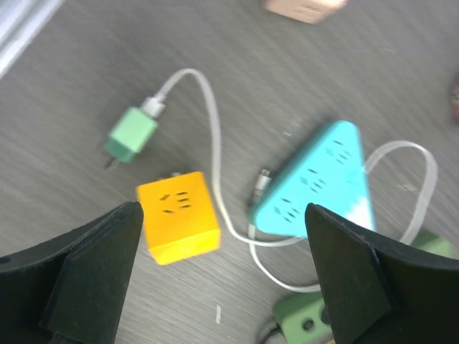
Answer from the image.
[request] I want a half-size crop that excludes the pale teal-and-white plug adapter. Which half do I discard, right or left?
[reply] left
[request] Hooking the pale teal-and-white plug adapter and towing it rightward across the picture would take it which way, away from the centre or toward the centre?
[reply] toward the centre
